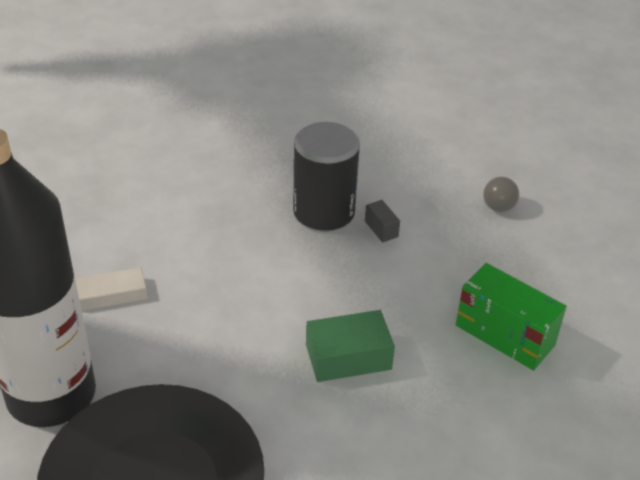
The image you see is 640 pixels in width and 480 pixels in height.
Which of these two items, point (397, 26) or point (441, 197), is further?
point (397, 26)

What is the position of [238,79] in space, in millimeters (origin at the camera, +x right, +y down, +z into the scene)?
(-114, -224, 1383)

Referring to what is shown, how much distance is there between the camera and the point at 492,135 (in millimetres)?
1305

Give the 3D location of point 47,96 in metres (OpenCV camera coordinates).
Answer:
(-0.369, -0.194, 1.340)

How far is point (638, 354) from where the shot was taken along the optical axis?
103.3 cm

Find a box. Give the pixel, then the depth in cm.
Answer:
(510, 315), 99.0 cm

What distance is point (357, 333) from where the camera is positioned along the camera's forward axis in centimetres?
99.3

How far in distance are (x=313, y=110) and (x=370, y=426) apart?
52.2 centimetres

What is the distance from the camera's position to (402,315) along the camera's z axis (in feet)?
3.491

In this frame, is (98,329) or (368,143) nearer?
(98,329)

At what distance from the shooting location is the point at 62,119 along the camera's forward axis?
1303 millimetres

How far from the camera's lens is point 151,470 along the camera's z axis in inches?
35.75

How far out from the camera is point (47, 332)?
2.830ft

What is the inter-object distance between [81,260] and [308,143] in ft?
0.941

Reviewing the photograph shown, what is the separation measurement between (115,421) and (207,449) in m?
0.093

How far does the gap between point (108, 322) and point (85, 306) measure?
0.103ft

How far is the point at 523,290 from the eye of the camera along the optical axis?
3.311 ft

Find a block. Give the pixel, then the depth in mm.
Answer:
[382, 221], 1132 mm

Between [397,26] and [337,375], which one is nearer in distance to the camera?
[337,375]
